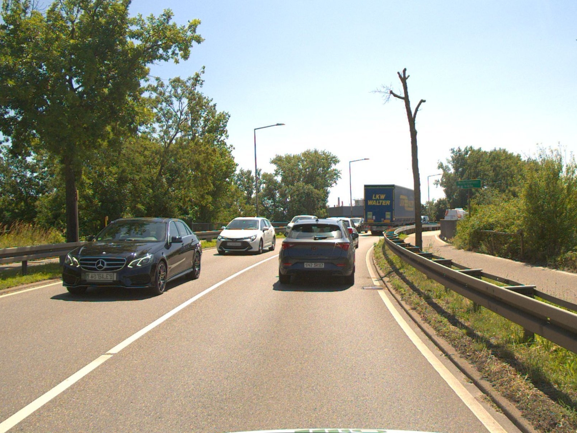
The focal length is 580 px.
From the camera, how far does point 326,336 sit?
24.5 feet

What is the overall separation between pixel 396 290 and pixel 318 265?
5.73 feet

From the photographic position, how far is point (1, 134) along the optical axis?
17.2 metres

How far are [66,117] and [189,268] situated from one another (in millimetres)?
5862

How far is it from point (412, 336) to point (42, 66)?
12744 millimetres

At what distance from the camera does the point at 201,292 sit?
1187 centimetres

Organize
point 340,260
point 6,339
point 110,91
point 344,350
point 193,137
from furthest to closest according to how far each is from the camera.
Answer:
1. point 193,137
2. point 110,91
3. point 340,260
4. point 6,339
5. point 344,350

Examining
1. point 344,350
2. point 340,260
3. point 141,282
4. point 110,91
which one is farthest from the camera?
point 110,91

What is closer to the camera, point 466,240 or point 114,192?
point 466,240

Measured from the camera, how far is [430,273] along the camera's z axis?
33.4ft

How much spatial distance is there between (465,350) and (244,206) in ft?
137

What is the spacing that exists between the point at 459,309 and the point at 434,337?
1.26 metres

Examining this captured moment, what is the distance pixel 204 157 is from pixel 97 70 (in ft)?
55.2

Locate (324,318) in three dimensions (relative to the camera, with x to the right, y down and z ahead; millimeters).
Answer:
(539, 1454, 8684)

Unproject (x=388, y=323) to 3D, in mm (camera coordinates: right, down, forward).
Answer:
(1442, 1468, 8371)

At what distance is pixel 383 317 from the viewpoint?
8.88 metres

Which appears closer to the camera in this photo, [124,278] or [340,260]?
[124,278]

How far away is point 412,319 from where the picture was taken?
857cm

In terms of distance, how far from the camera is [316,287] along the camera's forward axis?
12570 mm

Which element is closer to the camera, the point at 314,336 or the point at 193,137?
the point at 314,336

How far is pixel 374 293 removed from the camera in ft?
37.9

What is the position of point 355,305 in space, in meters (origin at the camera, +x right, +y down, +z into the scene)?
(1.13, 1.44, 9.85)

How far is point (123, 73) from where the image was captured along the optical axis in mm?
17987
